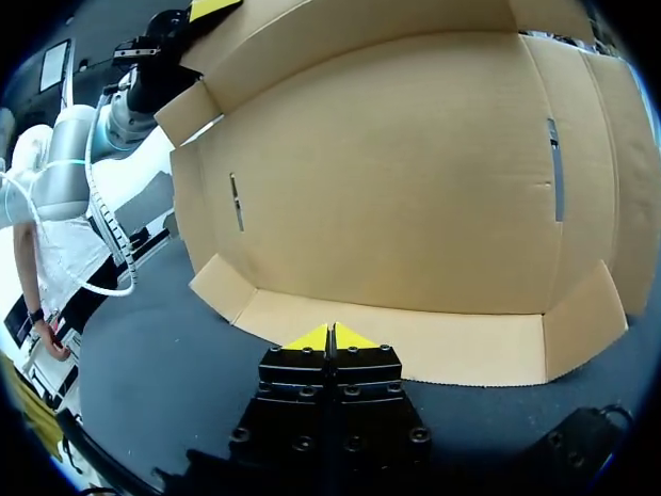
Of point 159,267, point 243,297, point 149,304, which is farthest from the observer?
point 159,267

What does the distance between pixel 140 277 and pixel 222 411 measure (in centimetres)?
41.7

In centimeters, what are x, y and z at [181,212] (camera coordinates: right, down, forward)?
(-12.5, -2.9, 15.8)

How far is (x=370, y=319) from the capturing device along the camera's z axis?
118 millimetres

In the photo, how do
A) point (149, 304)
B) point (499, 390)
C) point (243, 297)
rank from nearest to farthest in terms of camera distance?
point (499, 390)
point (243, 297)
point (149, 304)

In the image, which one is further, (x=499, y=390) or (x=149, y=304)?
(x=149, y=304)

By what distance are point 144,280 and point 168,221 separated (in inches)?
48.59

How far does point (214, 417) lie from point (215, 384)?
23 millimetres

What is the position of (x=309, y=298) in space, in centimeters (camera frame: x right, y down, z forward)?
(-1.4, 3.4, 15.2)

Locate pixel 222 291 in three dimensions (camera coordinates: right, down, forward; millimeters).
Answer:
(-85, 34, 159)

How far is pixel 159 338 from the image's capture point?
151 mm

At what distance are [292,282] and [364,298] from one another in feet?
0.175

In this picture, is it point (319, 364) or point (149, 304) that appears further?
point (149, 304)

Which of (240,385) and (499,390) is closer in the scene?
(499,390)

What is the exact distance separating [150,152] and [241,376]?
3.514 metres

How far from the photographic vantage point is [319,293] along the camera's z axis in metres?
0.145

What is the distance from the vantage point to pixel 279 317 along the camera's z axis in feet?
0.465

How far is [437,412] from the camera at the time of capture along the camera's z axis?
6.3 centimetres

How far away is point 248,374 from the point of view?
0.105m

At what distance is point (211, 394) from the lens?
0.312ft

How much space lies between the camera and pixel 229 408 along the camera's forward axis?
86mm

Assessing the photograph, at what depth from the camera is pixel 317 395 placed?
65 millimetres

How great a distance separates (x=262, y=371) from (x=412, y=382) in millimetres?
62
